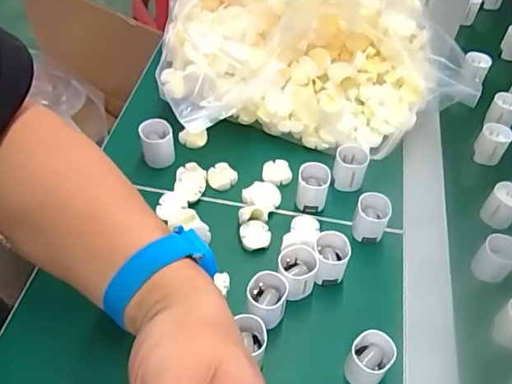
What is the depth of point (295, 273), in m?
0.375
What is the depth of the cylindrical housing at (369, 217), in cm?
42.9
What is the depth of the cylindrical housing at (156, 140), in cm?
45.8
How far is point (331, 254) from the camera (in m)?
0.388
